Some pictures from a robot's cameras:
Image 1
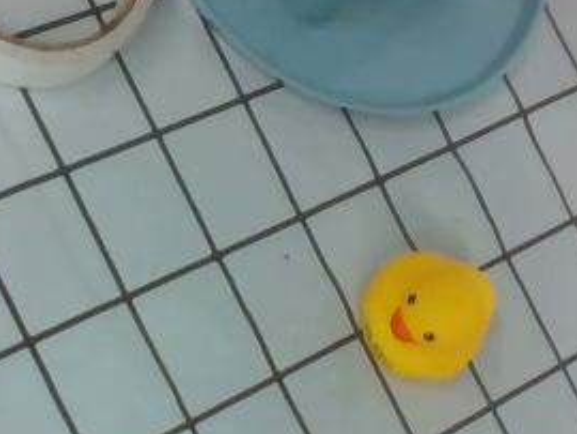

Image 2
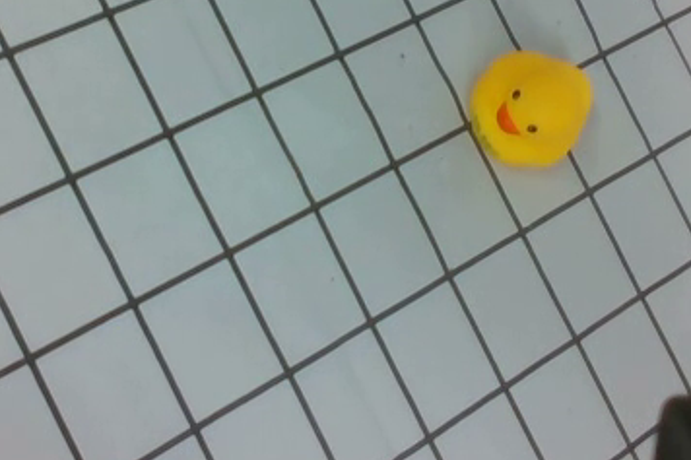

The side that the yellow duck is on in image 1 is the right.
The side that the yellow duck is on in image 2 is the right.
